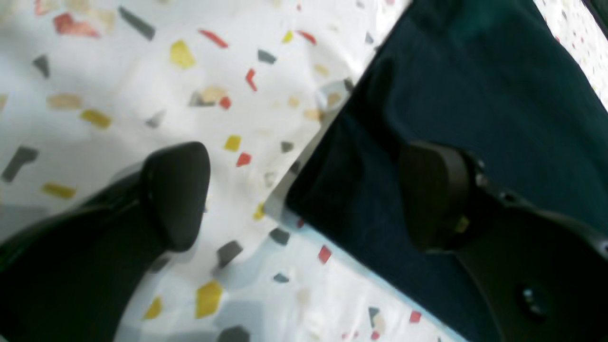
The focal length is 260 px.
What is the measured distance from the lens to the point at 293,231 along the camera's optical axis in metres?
0.133

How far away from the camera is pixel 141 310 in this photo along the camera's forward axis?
104 mm

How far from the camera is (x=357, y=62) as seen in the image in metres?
0.158

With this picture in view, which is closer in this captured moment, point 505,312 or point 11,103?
point 505,312

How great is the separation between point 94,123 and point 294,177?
0.291 feet

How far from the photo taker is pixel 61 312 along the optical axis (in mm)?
49

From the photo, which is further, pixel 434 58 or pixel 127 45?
pixel 434 58

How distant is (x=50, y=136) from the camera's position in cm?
9.7

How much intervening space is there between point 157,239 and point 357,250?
0.339ft

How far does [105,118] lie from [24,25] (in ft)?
0.138

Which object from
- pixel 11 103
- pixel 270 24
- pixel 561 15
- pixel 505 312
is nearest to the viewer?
pixel 505 312

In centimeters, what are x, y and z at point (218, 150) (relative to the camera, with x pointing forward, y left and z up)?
(12.2, 4.3, 1.1)

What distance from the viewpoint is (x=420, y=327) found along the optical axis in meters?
0.158

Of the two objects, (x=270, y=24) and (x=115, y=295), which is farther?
(x=270, y=24)

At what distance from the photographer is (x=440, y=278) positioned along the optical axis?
0.164 m

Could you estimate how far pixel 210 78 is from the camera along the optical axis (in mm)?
124

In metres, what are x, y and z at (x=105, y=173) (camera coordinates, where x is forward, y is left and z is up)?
(0.104, 0.082, 0.000)

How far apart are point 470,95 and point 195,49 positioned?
6.61 inches

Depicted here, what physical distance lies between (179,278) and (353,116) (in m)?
0.122

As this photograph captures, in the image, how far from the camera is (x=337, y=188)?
14.3 cm

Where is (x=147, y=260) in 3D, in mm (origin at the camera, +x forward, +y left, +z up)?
(73, 46, -25)

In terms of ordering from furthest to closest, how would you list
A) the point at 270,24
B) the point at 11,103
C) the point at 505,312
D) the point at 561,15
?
the point at 561,15, the point at 270,24, the point at 11,103, the point at 505,312

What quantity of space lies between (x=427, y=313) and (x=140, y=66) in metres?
0.206
